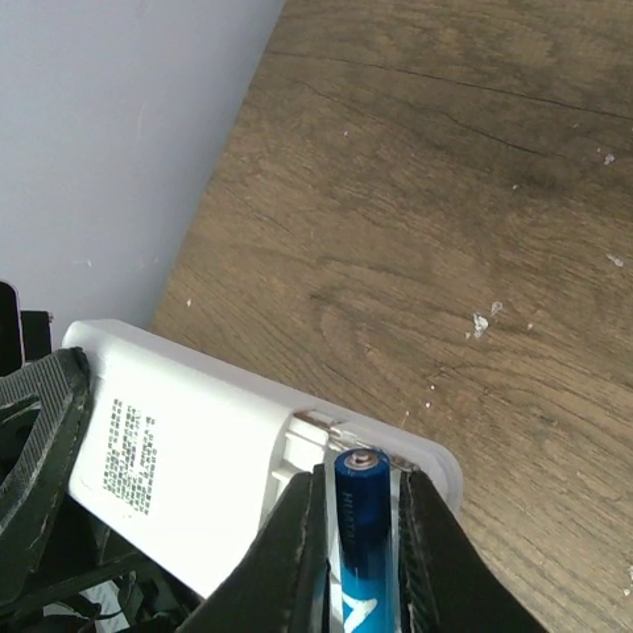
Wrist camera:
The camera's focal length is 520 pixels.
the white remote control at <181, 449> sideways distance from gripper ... 4.8 cm left
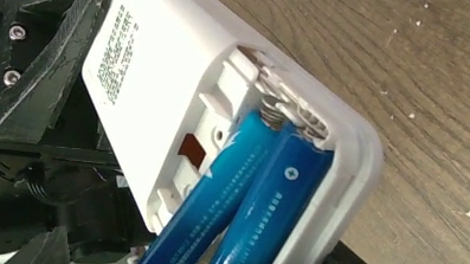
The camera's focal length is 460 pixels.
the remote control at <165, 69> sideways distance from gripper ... 1.0 cm left
